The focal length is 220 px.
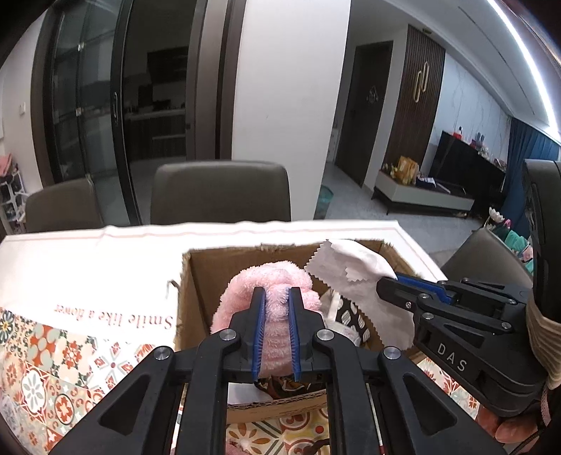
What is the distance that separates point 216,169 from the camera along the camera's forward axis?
0.530 meters

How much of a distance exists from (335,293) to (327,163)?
11.571ft

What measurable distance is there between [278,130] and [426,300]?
4.077ft

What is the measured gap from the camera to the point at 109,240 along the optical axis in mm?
398

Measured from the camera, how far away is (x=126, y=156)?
44.07 inches

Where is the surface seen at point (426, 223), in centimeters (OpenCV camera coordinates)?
(181.7, -7.8, 228.1)

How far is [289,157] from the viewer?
1.298 meters

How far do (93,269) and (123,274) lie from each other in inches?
3.42

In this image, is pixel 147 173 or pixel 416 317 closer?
pixel 416 317

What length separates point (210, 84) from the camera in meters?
1.054

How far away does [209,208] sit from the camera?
0.539m

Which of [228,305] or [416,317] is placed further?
[228,305]

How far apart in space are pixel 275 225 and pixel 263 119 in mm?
868

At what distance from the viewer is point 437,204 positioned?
7.550 ft

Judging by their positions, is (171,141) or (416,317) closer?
(416,317)

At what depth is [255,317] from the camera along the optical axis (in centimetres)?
9.1

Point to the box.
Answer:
(195, 299)

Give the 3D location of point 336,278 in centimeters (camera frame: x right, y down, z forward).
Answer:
(4.9, 4.3, 17.9)
